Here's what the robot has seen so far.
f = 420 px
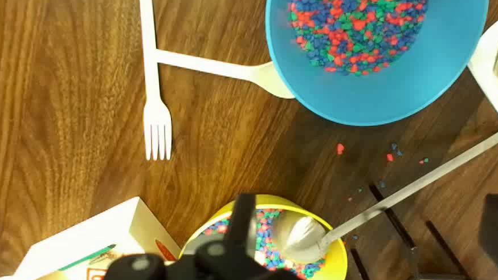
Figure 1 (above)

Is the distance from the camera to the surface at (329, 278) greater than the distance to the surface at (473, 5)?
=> Yes
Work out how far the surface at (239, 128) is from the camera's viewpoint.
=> About 0.421 metres
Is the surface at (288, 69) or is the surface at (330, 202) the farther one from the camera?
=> The surface at (330, 202)
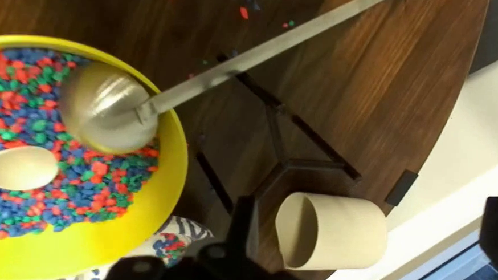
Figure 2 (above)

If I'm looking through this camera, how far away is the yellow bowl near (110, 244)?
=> About 0.331 metres
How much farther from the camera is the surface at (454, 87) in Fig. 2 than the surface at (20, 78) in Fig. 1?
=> 0.077 metres
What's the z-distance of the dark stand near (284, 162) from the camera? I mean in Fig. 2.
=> About 0.305 metres
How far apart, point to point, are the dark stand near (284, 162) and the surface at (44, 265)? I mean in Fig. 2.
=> About 0.191 metres
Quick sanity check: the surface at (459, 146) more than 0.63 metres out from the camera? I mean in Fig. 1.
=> No
